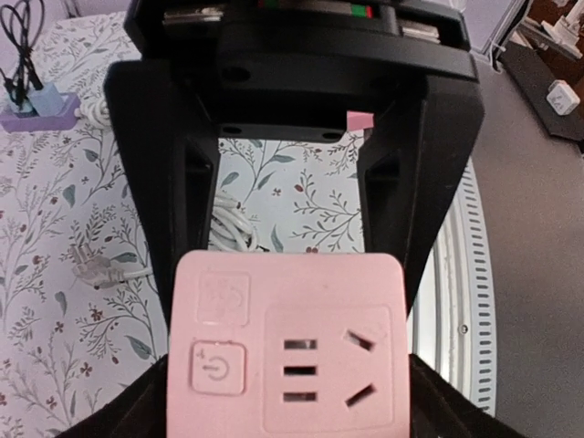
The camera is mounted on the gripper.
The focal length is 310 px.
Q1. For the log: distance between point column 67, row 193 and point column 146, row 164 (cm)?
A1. roughly 34.1cm

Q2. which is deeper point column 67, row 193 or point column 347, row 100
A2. point column 67, row 193

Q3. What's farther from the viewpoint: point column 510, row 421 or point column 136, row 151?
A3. point column 510, row 421

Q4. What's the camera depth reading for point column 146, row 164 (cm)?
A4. roughly 7.2cm

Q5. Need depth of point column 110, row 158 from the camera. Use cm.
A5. roughly 34.5cm

